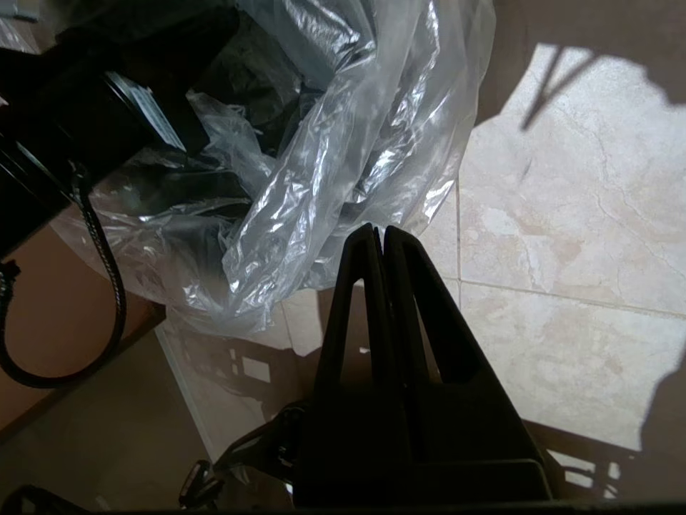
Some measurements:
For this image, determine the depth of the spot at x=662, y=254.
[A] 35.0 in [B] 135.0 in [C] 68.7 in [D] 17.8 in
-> [D] 17.8 in
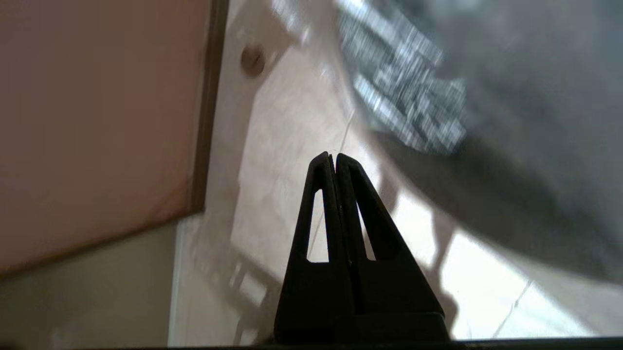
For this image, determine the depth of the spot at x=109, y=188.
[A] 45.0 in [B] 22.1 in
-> [B] 22.1 in
